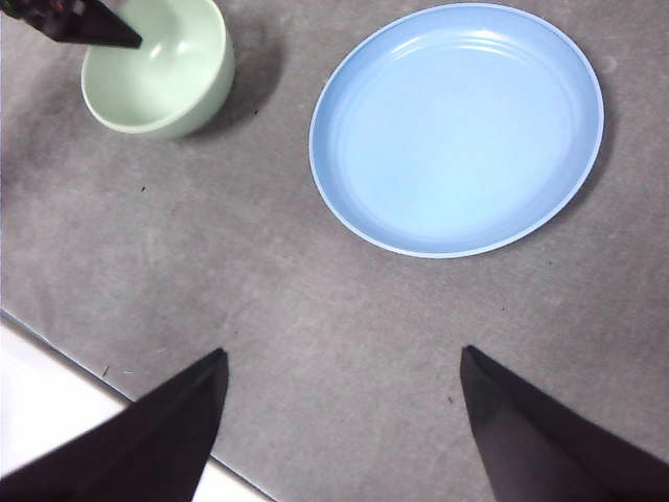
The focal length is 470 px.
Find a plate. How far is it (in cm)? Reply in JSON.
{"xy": [458, 124], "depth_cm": 35.6}
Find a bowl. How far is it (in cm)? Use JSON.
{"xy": [158, 68], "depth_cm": 44.4}
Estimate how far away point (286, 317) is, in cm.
34.9
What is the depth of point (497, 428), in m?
0.098
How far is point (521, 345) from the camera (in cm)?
29.8
